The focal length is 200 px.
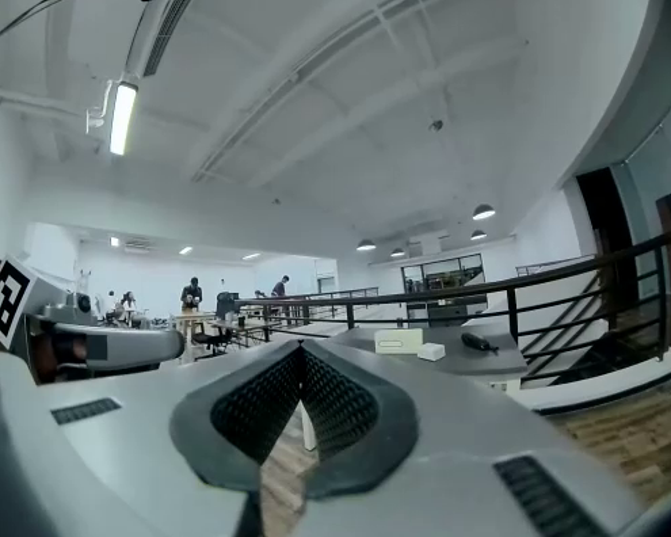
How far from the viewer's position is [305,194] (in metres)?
5.17

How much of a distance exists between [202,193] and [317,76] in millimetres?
3122

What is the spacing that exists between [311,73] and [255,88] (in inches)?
26.45

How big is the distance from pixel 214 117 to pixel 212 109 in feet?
0.51

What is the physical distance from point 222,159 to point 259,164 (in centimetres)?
86.8

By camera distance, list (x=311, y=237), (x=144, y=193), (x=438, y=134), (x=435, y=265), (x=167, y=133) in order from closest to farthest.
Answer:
(x=167, y=133), (x=144, y=193), (x=438, y=134), (x=311, y=237), (x=435, y=265)

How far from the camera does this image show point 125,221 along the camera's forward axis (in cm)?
239.3

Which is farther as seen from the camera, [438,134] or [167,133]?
[438,134]

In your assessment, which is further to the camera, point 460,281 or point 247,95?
point 460,281

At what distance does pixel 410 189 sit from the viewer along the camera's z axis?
5.42m

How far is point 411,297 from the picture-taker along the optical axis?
1804mm

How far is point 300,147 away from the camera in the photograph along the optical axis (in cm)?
327.6

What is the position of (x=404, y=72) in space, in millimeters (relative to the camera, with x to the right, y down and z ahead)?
(1030, -2522, 2000)

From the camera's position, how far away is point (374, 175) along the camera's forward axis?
15.234 feet

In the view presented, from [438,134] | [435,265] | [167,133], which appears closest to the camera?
[167,133]

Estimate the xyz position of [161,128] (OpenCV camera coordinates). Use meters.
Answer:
(-2.479, -2.026, 1.920)

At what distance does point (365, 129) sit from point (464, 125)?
1.93 metres

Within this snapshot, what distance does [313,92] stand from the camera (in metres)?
2.19

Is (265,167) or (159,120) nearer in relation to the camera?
(159,120)

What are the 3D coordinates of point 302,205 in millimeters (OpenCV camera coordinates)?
(-893, -1776, 5543)

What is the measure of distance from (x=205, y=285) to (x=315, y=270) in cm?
367.6

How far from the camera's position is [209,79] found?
1512 mm

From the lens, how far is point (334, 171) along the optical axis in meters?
4.28
